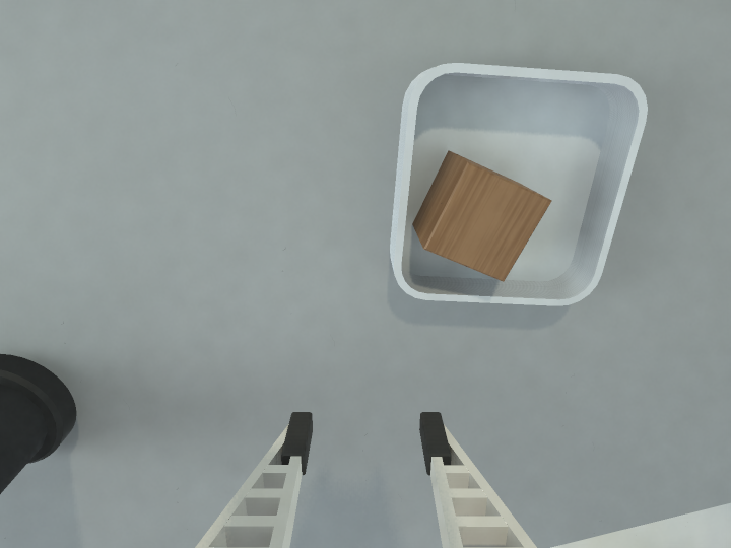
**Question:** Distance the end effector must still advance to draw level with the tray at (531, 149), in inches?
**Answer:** 6.6 inches.

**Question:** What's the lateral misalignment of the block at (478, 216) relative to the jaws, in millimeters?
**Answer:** Right 61 millimeters.

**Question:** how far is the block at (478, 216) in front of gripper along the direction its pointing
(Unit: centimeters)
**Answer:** 11.6 centimeters.

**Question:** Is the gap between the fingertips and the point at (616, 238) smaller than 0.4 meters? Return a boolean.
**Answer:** True

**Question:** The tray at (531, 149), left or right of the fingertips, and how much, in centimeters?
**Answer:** Right 10.3 centimeters.

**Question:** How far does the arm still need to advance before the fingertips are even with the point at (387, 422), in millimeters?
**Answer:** 177 millimeters.

